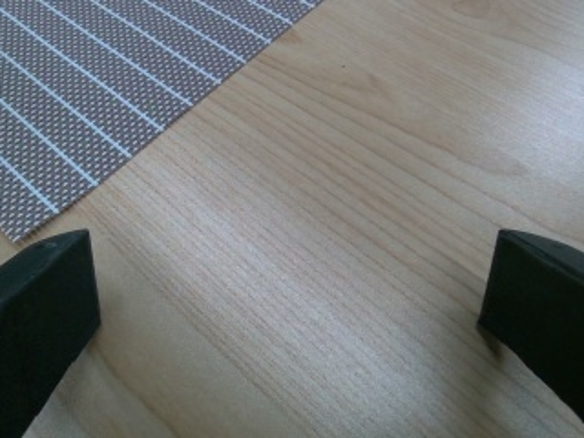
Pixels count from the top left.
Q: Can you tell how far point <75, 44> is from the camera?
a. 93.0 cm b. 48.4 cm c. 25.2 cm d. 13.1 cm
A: d. 13.1 cm
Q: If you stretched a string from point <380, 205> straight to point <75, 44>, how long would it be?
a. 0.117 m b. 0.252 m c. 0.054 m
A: a. 0.117 m
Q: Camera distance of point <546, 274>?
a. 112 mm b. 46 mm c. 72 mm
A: c. 72 mm
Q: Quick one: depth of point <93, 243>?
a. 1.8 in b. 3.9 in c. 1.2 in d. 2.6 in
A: b. 3.9 in
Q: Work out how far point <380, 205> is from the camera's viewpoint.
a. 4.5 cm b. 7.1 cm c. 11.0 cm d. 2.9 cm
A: c. 11.0 cm
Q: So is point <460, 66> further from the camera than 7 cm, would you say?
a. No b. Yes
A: b. Yes
